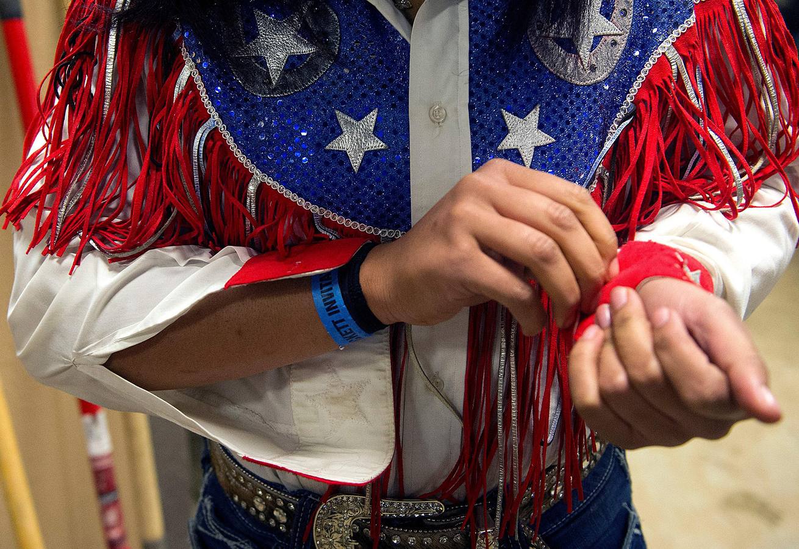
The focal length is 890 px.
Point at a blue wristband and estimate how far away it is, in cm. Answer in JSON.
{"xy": [334, 309], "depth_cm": 68.4}
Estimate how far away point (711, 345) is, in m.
0.49
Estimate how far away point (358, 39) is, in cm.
68.3
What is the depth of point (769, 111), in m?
0.70
